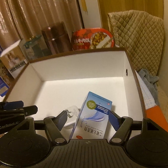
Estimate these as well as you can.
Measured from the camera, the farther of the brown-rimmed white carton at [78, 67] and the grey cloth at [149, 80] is the grey cloth.
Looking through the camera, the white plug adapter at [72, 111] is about 242 millimetres away.
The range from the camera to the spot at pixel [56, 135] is 62 millimetres.
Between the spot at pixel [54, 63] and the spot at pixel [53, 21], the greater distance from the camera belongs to the spot at pixel [53, 21].
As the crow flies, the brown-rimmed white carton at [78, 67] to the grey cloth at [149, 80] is 460 millimetres.
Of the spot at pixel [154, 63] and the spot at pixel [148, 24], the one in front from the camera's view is the spot at pixel [148, 24].
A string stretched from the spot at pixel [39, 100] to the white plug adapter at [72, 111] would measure 167 millimetres.
